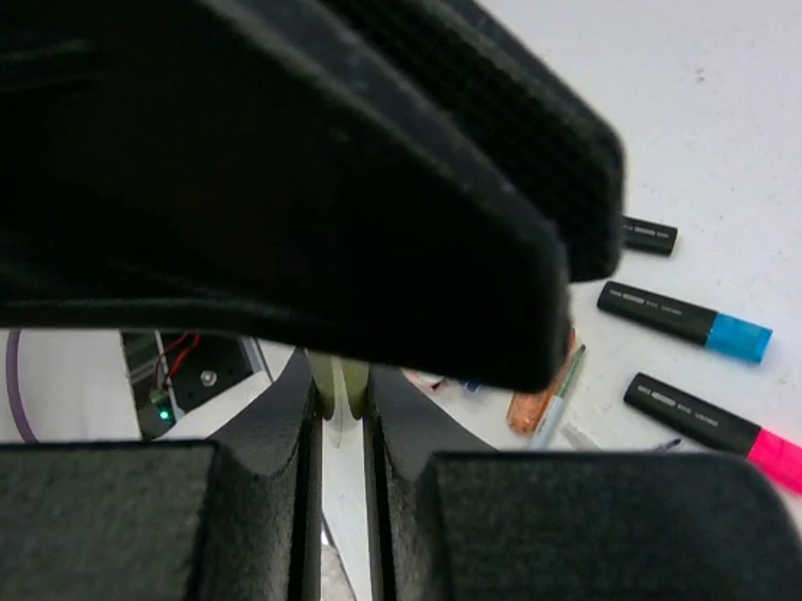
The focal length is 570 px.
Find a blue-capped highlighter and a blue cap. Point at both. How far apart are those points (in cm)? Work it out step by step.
Blue-capped highlighter: pixel (707, 327), depth ≈ 37.3 cm
Blue cap: pixel (742, 340), depth ≈ 36.3 cm
Difference across the image ≈ 1.8 cm
Depth difference = 37.3 − 36.3 = 1.0 cm
Straight-line distance = √(difference across the image² + depth difference²) = √(1.8² + 1.0²) = 2.1 cm
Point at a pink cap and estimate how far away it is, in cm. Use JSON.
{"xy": [778, 457], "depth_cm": 32.4}
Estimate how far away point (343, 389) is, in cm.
10.5
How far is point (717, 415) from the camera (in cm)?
34.6
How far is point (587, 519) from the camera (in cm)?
3.2
